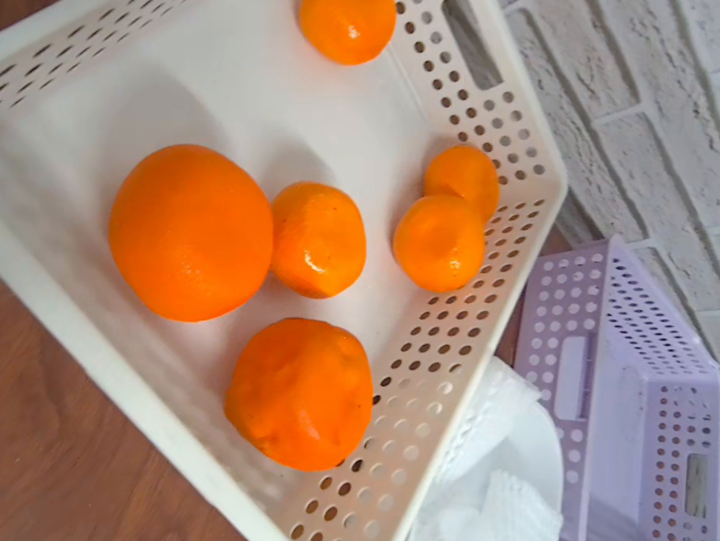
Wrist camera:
how wide would u say the orange at (192,218) is
The orange at (192,218): about 70 mm.
Find the distance between the orange at (192,218) and the purple basket at (625,373).
roughly 604 mm
How far away from the viewer does the purple basket sit?
643 mm.
